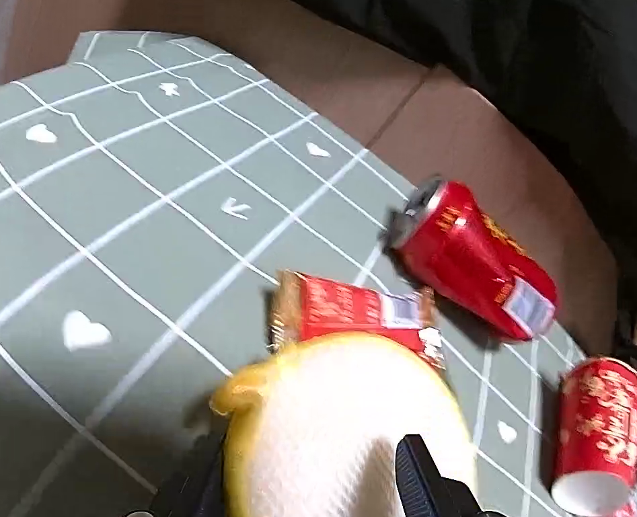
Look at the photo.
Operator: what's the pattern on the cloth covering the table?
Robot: it has a grid of white lines with little white hearts and other small white shapes scattered in some of the squares.
Operator: Assess if the red can at [480, 263] is at a larger distance from the camera than the surface at [17, 324]. Answer yes or no.
Robot: yes
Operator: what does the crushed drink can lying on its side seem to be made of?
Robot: thin metal, probably aluminum
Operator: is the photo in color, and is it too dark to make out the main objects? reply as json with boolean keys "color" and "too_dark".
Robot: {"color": true, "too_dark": false}
